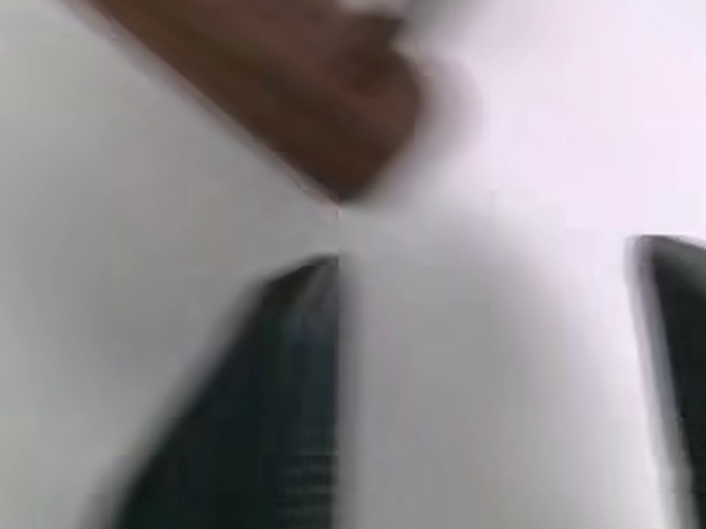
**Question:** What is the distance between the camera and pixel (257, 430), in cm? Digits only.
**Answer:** 7.0

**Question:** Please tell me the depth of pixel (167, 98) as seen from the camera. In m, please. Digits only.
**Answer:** 0.167

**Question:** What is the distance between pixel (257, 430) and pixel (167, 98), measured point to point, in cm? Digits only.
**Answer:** 10.9

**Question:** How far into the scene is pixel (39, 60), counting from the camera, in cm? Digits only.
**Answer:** 16.1

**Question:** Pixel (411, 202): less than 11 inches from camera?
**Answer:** Yes.

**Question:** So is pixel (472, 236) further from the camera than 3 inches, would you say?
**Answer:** Yes.

